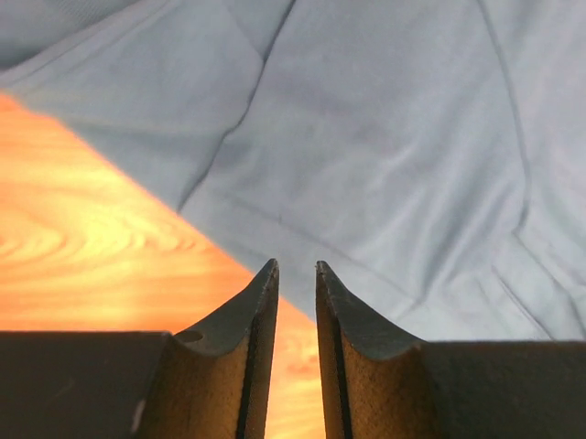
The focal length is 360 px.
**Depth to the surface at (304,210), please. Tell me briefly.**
I'd say 22.6 centimetres.

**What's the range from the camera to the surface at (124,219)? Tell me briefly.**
I'd say 20.3 centimetres.

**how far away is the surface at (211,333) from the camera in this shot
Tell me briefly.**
It's roughly 7.5 centimetres from the lens.

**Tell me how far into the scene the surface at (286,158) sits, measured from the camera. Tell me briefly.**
Approximately 20.9 centimetres.

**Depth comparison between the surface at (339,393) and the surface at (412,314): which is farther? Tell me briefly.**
That would be the surface at (412,314).

